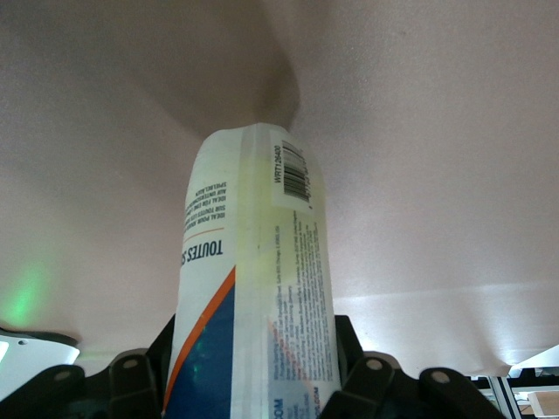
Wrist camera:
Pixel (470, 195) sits 271 millimeters from the camera.
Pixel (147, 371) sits 108 millimeters from the camera.
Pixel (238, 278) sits 116 millimeters from the camera.
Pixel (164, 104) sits 192 millimeters from the camera.
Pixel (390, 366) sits 113 millimeters from the camera.
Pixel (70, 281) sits 385 millimeters from the camera.
